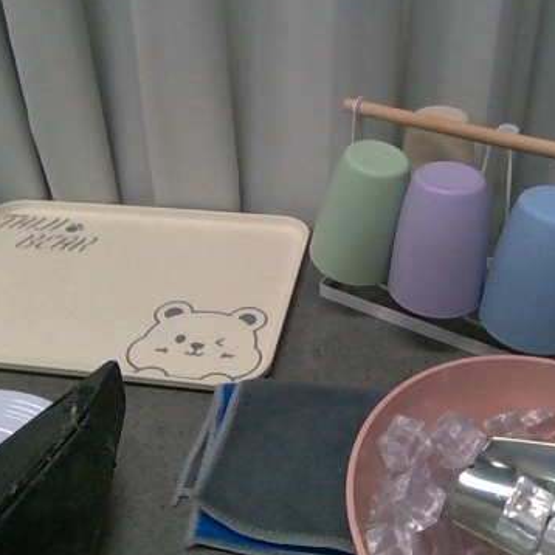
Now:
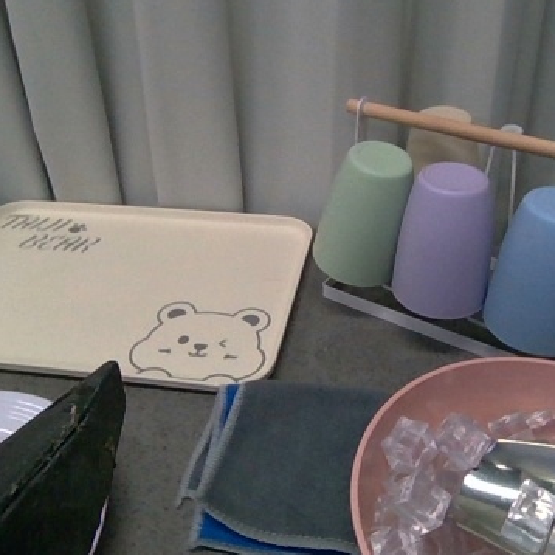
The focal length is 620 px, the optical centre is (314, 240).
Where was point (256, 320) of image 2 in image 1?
[253, 319]
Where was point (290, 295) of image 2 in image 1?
[287, 294]
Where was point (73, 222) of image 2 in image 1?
[70, 222]
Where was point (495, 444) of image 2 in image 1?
[490, 442]
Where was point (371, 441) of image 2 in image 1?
[366, 439]
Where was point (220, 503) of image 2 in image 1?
[217, 501]
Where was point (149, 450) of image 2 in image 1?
[146, 449]
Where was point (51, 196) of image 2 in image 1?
[49, 195]
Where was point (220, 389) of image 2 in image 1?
[217, 388]
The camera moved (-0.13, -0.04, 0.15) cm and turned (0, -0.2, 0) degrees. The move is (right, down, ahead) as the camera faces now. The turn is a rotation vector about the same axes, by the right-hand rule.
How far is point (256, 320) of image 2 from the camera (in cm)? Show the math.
Match in image 1: (253, 319)
Lens distortion: small
With the camera's turn undone = (253, 319) rotated by (0, 0.2, 0) degrees = (255, 319)
Disparity in x = 255 − 256 = -1 px, too small to triangulate
Depth by eye ≈ 56.7 cm
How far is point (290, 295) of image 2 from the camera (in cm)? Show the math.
Match in image 1: (287, 294)
Lens distortion: small
With the camera's turn undone = (287, 294) rotated by (0, 0.2, 0) degrees = (289, 294)
Disparity in x = 289 − 290 = -1 px, too small to triangulate
Depth by eye ≈ 59.2 cm
